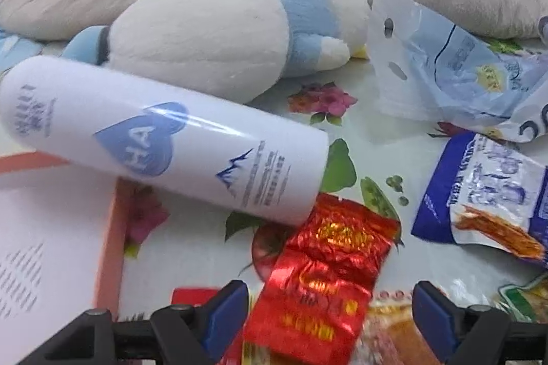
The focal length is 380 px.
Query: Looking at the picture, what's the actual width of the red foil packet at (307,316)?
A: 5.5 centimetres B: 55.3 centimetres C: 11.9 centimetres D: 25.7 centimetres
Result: A
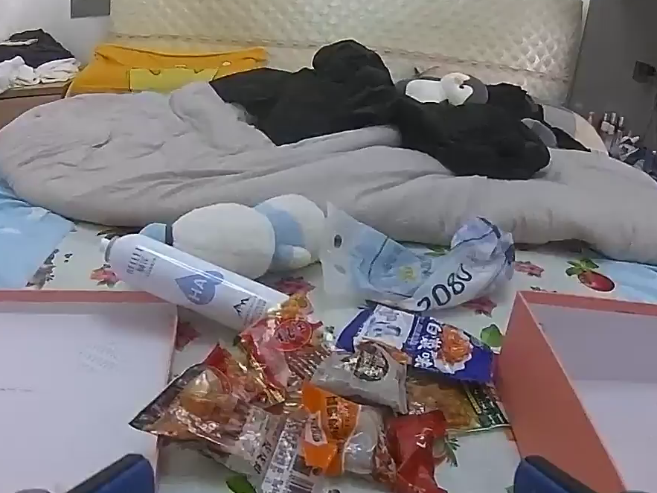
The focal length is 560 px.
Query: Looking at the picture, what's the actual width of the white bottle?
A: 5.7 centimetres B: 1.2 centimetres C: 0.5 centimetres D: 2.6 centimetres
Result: A
